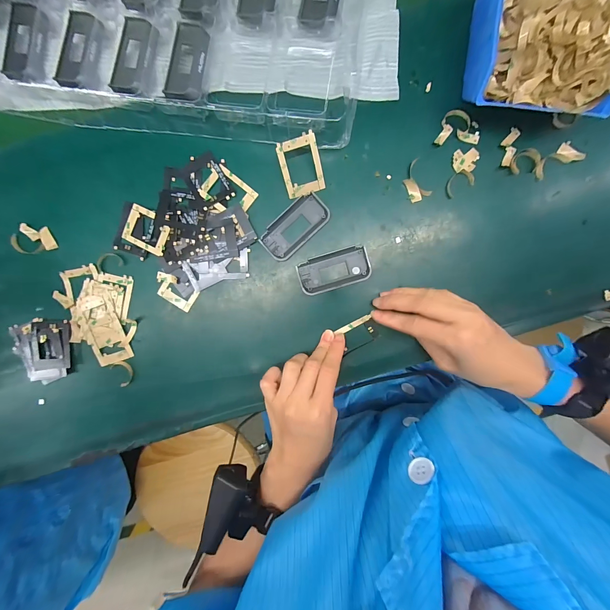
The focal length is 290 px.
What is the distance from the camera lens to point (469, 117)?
0.960 feet

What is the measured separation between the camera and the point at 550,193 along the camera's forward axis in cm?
30.1

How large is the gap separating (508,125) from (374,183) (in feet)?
0.481

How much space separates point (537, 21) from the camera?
0.778 feet

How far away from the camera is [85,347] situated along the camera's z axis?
32.4 cm

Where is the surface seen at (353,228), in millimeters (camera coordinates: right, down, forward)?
(52, -82, 309)

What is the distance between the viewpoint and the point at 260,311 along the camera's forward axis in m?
0.313

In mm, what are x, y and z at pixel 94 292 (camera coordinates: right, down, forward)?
(-230, -14, 315)

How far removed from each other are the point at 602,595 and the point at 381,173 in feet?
1.091

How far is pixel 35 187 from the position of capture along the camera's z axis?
12.31 inches

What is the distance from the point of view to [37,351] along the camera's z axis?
0.324 m

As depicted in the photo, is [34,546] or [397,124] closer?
[397,124]

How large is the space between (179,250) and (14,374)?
0.843 ft

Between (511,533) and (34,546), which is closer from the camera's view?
(511,533)

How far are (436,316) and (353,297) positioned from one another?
8.6 centimetres

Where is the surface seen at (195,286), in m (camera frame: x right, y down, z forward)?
(-0.119, -0.020, 0.313)

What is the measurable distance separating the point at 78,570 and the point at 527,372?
672mm

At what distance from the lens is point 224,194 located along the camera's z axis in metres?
0.302

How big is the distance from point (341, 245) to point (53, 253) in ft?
1.042

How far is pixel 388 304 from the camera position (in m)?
0.293

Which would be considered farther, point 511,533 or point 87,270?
point 87,270

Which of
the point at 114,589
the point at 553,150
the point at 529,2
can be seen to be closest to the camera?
the point at 529,2

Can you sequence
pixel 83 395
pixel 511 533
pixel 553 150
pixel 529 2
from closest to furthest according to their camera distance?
pixel 511 533 < pixel 529 2 < pixel 553 150 < pixel 83 395
